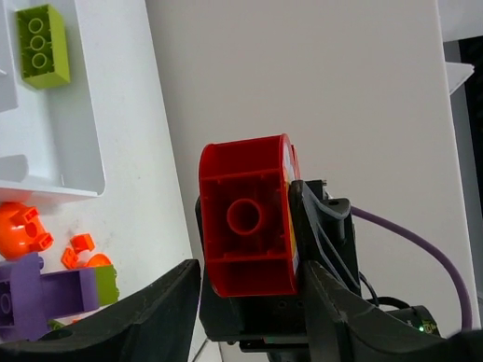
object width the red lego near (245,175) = 1.3in
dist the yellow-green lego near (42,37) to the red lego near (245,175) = 11.7in
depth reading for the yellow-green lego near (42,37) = 12.3in
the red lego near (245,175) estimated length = 2.4in
